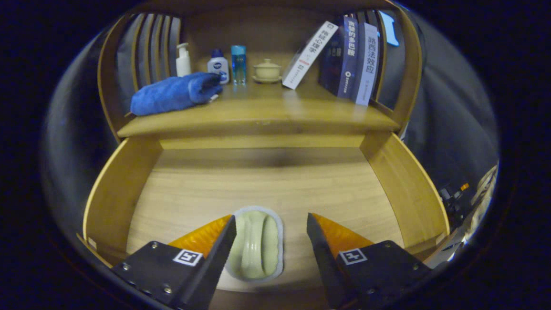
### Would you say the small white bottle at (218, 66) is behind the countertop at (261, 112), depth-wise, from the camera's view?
yes

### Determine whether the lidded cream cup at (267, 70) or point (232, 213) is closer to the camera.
That's point (232, 213).

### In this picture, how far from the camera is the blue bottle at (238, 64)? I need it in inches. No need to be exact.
The depth is 14 in.

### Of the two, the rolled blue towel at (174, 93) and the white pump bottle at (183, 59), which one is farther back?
The farther one is the white pump bottle.

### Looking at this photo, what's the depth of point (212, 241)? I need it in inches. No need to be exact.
Depth: 4 in.

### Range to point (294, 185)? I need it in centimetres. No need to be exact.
Its depth is about 26 cm.

